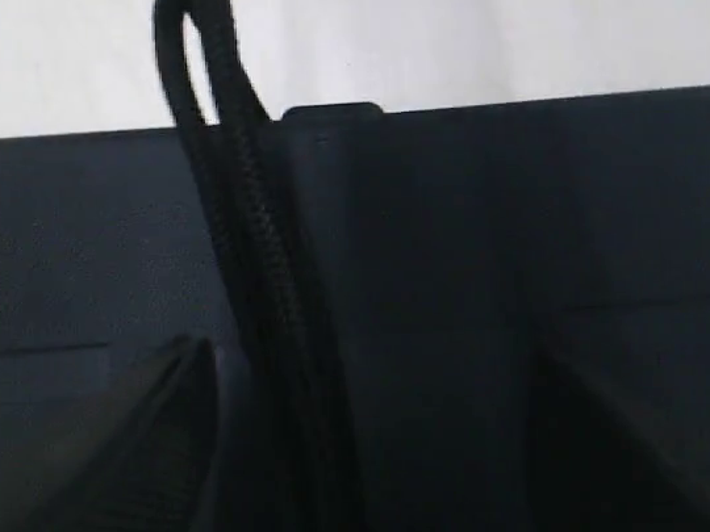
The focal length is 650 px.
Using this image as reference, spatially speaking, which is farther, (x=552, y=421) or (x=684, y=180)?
(x=684, y=180)

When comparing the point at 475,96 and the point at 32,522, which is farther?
the point at 475,96

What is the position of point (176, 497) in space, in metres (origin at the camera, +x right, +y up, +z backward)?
(-0.026, -0.034, -0.099)

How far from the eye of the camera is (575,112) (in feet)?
0.548

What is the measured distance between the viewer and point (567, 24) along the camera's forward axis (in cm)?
25.2

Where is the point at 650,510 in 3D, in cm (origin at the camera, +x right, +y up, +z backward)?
(3.2, -2.7, -7.2)

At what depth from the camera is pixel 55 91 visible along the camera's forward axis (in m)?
0.268

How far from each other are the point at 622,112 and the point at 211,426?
0.127 m

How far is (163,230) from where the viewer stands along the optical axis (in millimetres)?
163

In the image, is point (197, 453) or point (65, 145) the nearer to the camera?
point (197, 453)

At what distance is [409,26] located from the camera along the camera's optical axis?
10.21 inches

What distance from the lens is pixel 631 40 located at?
0.808 ft

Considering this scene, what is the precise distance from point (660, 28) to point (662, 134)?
0.358ft

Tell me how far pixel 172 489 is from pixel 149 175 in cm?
9.4

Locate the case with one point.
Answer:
[552,218]

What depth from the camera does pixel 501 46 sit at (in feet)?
0.825

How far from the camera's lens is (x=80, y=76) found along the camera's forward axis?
0.270 meters

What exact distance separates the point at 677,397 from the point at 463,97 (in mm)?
141
